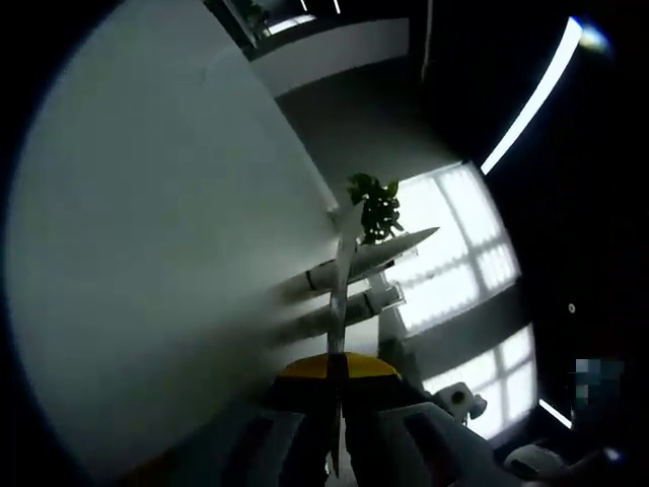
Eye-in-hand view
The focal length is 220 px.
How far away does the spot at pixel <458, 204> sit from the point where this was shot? Looks like 228.3 cm.
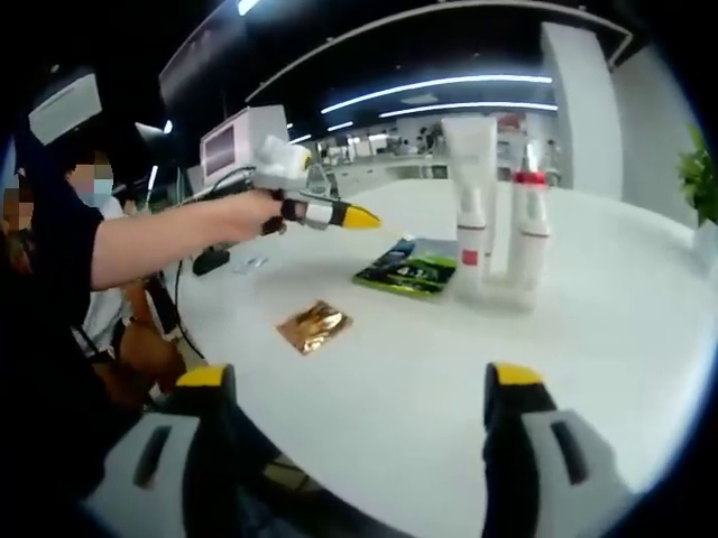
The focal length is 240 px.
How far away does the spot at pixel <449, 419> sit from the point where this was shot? Looks like 12.2 cm.
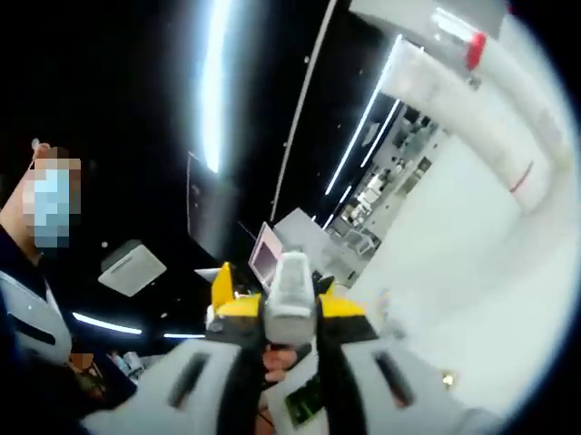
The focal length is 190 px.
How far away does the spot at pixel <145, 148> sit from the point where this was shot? Looks like 153.2 cm.
